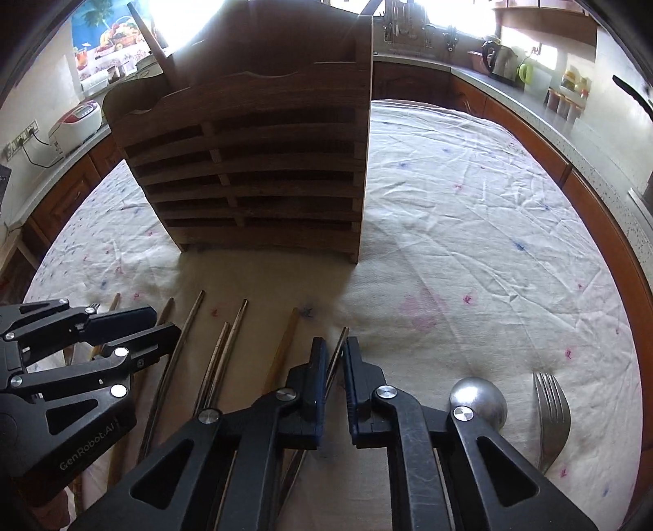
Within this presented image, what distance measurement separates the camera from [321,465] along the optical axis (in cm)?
9.4

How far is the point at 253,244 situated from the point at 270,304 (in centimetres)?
4.5

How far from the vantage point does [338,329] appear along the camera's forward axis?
5.28 inches

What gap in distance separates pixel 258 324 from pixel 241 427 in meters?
0.078

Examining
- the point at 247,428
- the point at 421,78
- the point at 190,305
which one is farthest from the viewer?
the point at 421,78

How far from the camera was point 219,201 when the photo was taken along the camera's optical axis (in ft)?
0.435

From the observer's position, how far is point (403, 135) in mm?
274

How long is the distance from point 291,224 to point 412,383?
110 millimetres

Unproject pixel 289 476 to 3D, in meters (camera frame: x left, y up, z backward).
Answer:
(0.020, -0.091, -0.089)

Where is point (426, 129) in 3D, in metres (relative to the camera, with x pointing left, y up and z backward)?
(-0.134, 0.214, -0.292)

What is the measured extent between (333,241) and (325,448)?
11.4cm

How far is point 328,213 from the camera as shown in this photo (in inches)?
5.17

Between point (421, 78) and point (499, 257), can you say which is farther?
point (421, 78)

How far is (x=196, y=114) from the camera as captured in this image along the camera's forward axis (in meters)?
0.085

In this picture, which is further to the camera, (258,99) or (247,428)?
(258,99)

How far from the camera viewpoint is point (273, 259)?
16.3 cm

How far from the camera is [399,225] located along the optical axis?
178 mm
